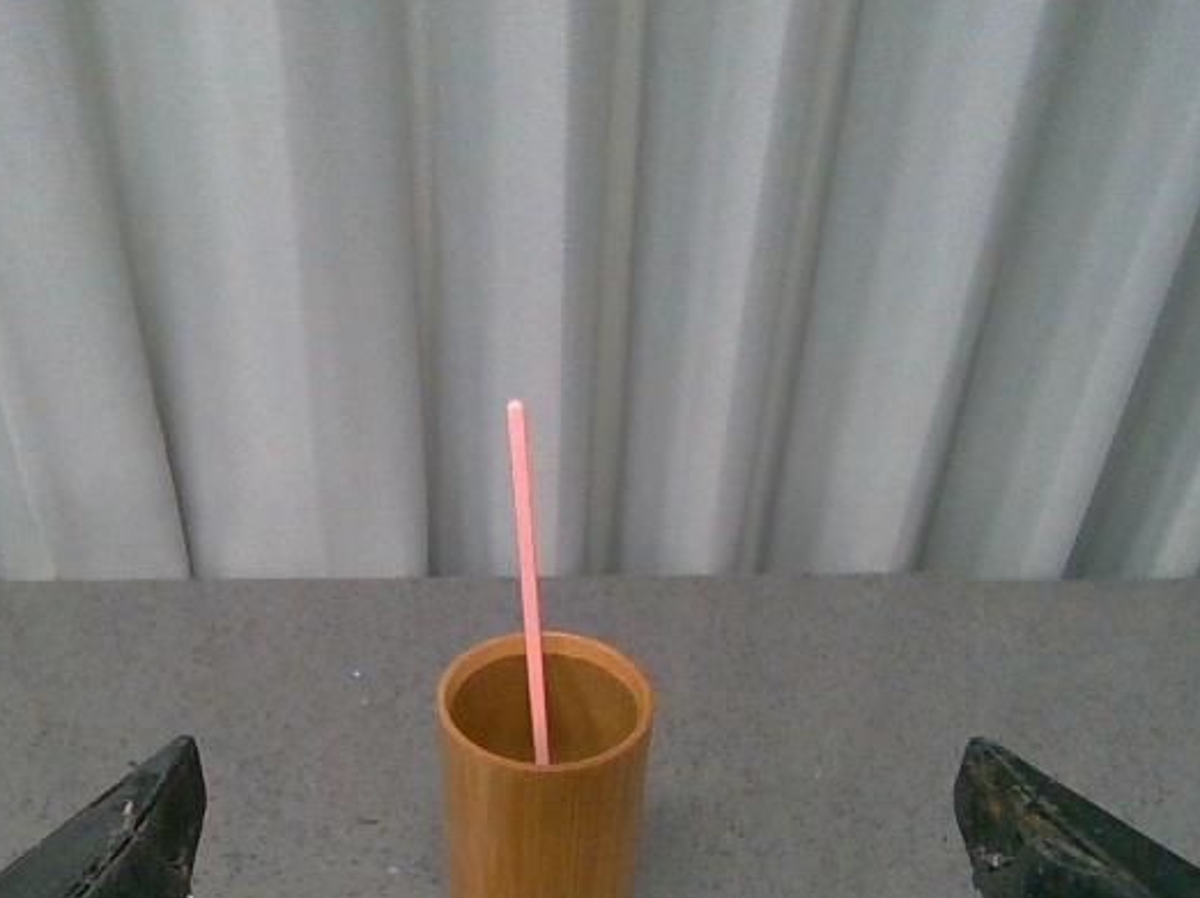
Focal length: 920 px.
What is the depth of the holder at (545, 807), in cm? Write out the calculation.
Physical span: about 7.4 cm
Opposite edges: (447, 811), (640, 811)
Span in pixels = 640 - 447 = 193 px
Depth = focal length * physical span / span in pixels = 920 * 7.4 / 193 = 35.3 cm
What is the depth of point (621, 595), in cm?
65.7
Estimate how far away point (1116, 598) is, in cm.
65.3
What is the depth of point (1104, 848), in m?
0.080
